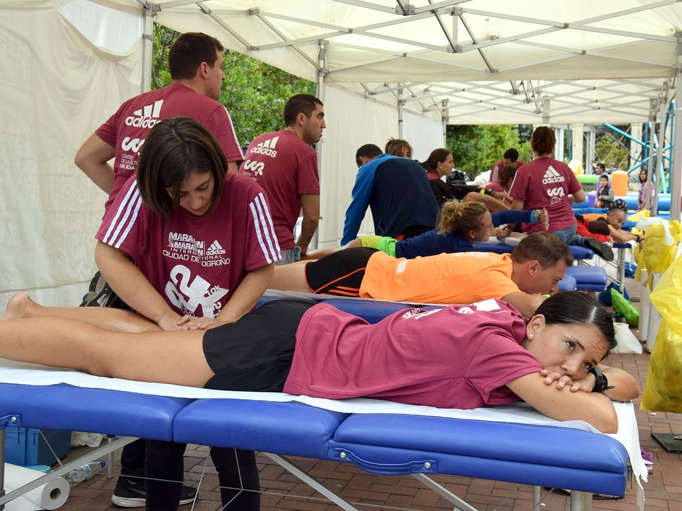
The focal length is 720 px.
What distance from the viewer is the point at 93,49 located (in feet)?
12.7

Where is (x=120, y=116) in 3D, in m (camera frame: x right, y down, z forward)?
(-0.79, -0.50, 2.61)

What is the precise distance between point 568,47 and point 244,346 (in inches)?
226

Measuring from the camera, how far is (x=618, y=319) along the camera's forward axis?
6.00 m

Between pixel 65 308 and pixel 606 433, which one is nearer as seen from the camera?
pixel 606 433

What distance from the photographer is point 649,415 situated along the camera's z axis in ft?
11.9

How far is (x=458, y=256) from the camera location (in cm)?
318

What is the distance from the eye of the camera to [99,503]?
8.25ft

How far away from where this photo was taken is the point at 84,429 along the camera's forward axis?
165 cm

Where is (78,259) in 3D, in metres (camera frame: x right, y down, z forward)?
(-1.39, 0.02, 3.83)

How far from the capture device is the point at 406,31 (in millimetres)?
6804

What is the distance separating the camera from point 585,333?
1686mm

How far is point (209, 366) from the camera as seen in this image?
184 centimetres

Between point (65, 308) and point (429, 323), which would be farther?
point (65, 308)

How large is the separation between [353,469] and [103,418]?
147cm

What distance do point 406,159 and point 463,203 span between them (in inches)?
37.1

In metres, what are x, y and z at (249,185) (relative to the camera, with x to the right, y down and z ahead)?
(-0.27, -0.20, 2.10)

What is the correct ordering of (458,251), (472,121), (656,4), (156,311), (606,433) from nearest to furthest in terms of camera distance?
(606,433) < (156,311) < (458,251) < (656,4) < (472,121)

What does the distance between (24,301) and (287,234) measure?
1.74m

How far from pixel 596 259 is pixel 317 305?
331 inches

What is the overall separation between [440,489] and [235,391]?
0.60 metres

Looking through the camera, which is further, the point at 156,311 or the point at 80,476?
the point at 80,476

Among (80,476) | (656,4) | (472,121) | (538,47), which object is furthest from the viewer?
(472,121)
